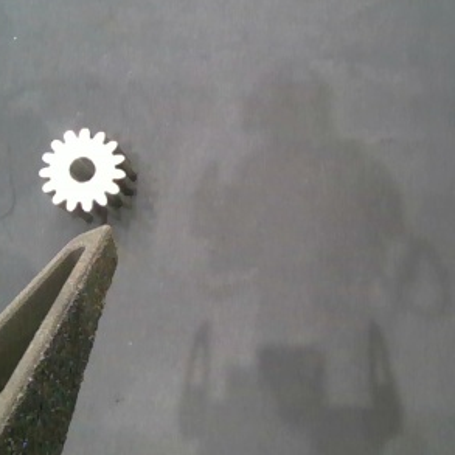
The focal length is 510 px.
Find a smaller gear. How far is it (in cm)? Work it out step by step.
Position in the image: (89, 180)
Opposite edges: (79, 132), (90, 211)
Span in the image = sqrt((90 - 79)^2 + (211 - 132)^2) = 80 px
Actual span: about 4.8 cm
Depth = focal length * actual span / span in the image = 510 * 4.8 / 80 = 30.6 cm
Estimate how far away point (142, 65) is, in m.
0.335
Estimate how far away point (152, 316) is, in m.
0.310
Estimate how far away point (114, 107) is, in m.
0.331
